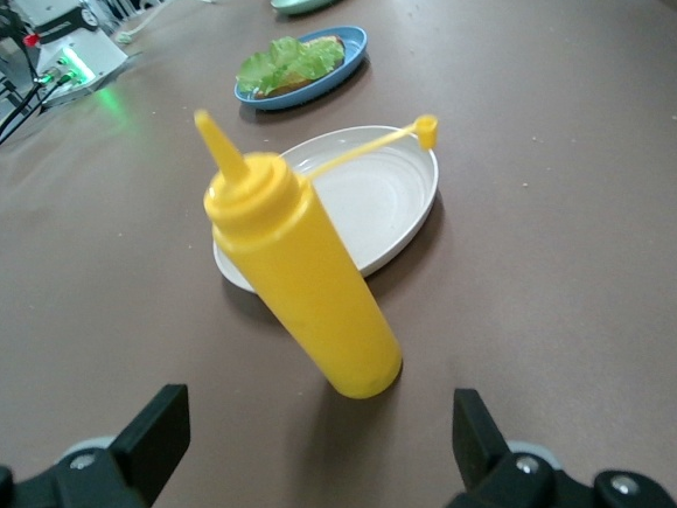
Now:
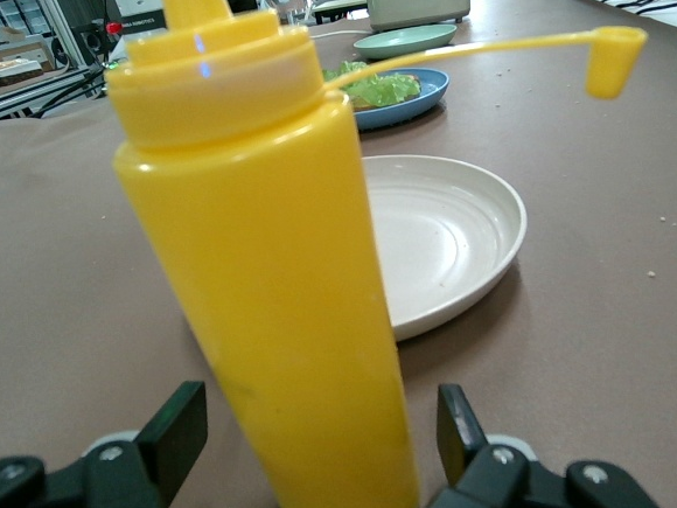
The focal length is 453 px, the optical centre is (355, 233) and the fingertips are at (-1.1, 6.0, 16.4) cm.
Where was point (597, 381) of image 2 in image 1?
[494, 266]
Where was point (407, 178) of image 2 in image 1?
[352, 147]
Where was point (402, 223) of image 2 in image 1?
[357, 184]
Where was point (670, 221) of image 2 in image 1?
[538, 139]
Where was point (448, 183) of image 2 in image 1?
[382, 145]
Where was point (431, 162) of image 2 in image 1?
[366, 131]
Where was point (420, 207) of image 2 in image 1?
[367, 167]
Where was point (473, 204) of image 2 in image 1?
[403, 158]
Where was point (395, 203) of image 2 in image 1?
[348, 169]
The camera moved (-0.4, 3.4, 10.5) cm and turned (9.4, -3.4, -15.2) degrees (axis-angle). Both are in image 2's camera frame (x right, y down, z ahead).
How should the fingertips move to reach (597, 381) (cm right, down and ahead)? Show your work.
Match in image 1: (494, 266)
Lens distortion: small
Without the rotation = (494, 266) rotated by (-9.4, 3.4, 15.2) degrees = (504, 384)
Disparity in x = 504 - 597 = -93 px
Pixels from centre = 504 - 355 = 149 px
Depth = (focal length · move right - pixels from centre · move ahead) / disparity = (453 · (-0.4) - 149 · 10.5) / (-93) = (-181.2 - 1564.5) / (-93) = -1745.7 / (-93) = 18.8 cm
Right of the camera = (x - centre x) · depth / focal length = (597 - 355) · 18.8 / 453 = 10.0 cm
Down from the camera = (y - centre y) · depth / focal length = (381 - 233) · 18.8 / 453 = 6.1 cm
Offset = (right, down, depth) - fingertips = (10.0, 6.1, 18.8) - (-1.1, 6.0, 16.4) = (11.1, 0.1, 2.4) cm
Would closing now pinch that exact spot? no
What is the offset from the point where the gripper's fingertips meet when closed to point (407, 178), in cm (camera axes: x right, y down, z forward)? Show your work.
Match in image 1: (352, 147)
Lens distortion: small
Without the rotation = (352, 147) rotated by (-9.4, 3.4, 15.2) degrees = (391, 227)
Disparity in y = 227 - 178 = 49 px
Pixels from centre = 227 - 233 = -6 px
Depth = (focal length · move down - pixels from centre · move ahead) / disparity = (453 · 3.4 - (-6) · 10.5) / 49 = (1540.2 - (-63)) / 49 = 1603.2 / 49 = 32.7 cm
Right of the camera = (x - centre x) · depth / focal length = (407 - 355) · 32.7 / 453 = 3.8 cm
Down from the camera = (y - centre y) · depth / focal length = (178 - 233) · 32.7 / 453 = -4.0 cm
Offset = (right, down, depth) - fingertips = (3.8, -4.0, 32.7) - (-1.1, 6.0, 16.4) = (4.9, -10.0, 16.3) cm
Would closing now pinch that exact spot? no
